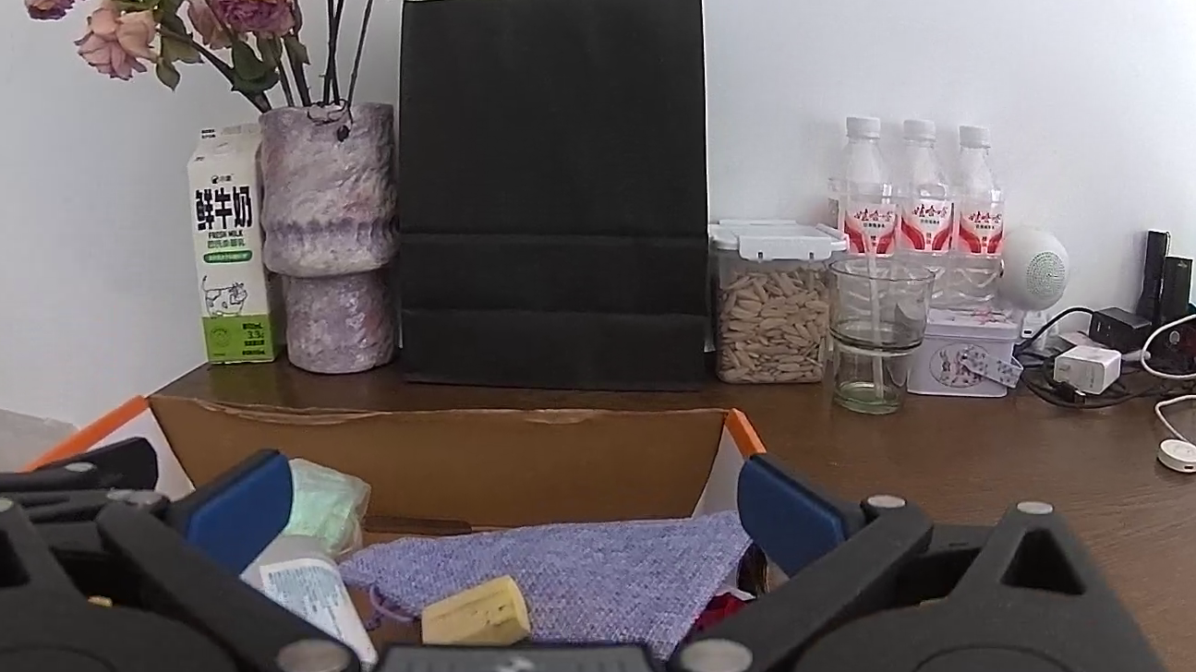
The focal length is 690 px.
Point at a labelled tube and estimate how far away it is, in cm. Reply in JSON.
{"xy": [319, 591], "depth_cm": 20.4}
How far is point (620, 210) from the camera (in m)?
0.55
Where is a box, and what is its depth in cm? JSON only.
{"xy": [440, 459], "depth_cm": 35.4}
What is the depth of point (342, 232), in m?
0.59
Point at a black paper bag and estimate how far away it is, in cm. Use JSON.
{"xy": [553, 192], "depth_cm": 55.8}
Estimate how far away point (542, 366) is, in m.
0.58
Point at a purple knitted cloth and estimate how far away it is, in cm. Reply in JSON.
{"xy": [591, 562], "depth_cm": 22.4}
